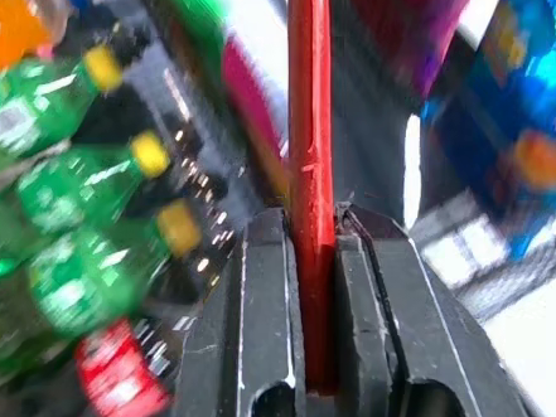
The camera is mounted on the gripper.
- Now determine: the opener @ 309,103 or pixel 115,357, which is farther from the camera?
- pixel 115,357
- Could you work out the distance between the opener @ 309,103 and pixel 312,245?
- 2.3cm
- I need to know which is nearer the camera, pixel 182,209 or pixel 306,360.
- pixel 306,360
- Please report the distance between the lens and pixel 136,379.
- 28.4cm
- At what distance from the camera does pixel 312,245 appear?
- 7.9cm
